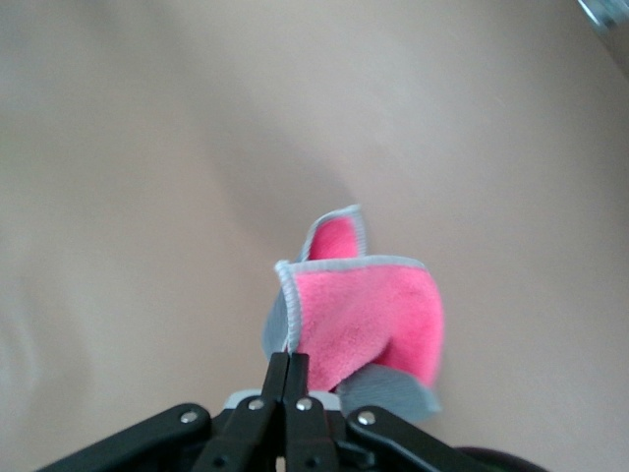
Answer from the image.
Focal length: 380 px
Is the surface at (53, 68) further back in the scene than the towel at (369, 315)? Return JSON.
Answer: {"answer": true}
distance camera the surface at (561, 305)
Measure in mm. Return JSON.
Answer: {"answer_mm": 415}
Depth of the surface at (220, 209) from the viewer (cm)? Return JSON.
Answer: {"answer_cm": 50.3}
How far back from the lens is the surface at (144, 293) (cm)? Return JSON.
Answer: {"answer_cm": 52.5}
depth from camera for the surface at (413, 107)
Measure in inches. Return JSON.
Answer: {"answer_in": 17.8}
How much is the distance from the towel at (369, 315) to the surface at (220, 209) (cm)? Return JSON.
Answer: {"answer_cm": 35.2}
